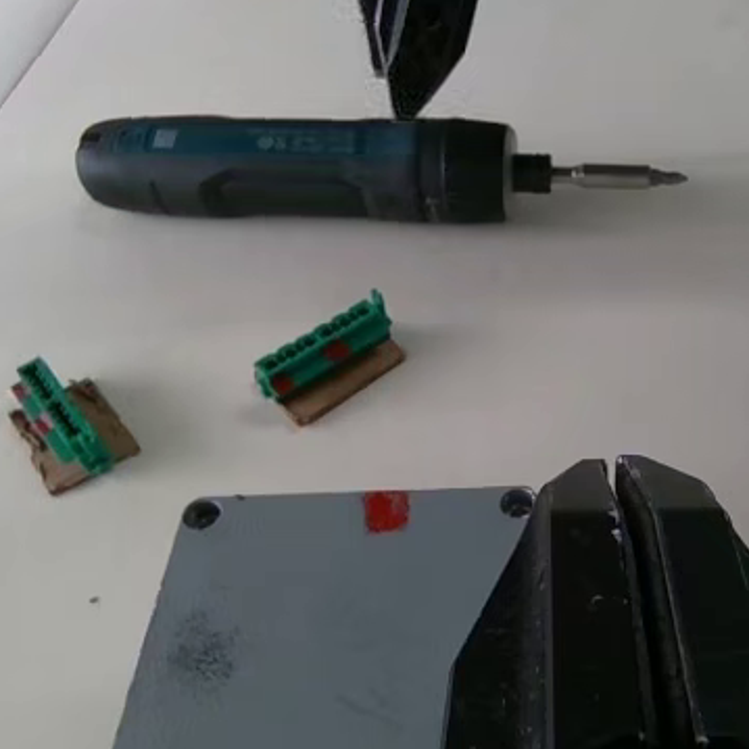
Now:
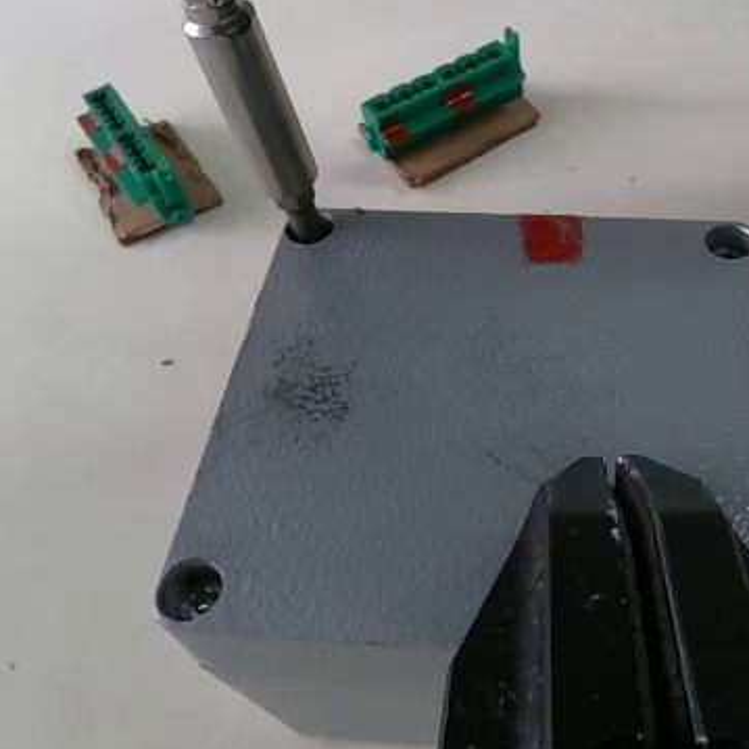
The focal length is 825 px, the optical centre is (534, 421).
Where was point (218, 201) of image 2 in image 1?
[135, 449]
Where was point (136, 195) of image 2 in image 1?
[64, 454]
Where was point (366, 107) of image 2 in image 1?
[257, 366]
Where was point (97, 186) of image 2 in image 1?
[28, 444]
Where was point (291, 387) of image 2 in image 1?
[189, 652]
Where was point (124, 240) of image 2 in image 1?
[53, 491]
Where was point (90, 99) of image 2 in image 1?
[23, 371]
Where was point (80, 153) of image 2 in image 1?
[13, 414]
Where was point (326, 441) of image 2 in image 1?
[217, 695]
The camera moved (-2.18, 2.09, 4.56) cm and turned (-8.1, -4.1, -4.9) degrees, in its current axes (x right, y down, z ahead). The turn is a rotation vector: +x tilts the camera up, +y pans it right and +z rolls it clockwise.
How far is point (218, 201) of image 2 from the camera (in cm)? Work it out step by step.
Same point in image 1: (135, 449)
Lens distortion: small
With the camera's turn undone = (135, 449) rotated by (8.1, 4.1, 4.9) degrees = (207, 302)
Disparity in y = 302 − 201 = 101 px
Pixels from centre = 302 − 421 = -119 px
Depth = (focal length × move down − pixels from centre × move ahead) ÷ disparity = (825 × 2.09 − (-119) × 4.56) ÷ 101 = (1724.25 − (-542.64)) ÷ 101 = 2266.89 ÷ 101 = 22.4 cm
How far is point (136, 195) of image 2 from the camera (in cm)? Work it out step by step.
Same point in image 1: (64, 454)
Lens distortion: small
With the camera's turn undone = (64, 454) rotated by (8.1, 4.1, 4.9) degrees = (140, 301)
Disparity in y = 301 − 195 = 106 px
Pixels from centre = 301 − 421 = -120 px
Depth = (focal length × move down − pixels from centre × move ahead) ÷ disparity = (825 × 2.09 − (-120) × 4.56) ÷ 106 = (1724.25 − (-547.2)) ÷ 106 = 2271.45 ÷ 106 = 21.4 cm
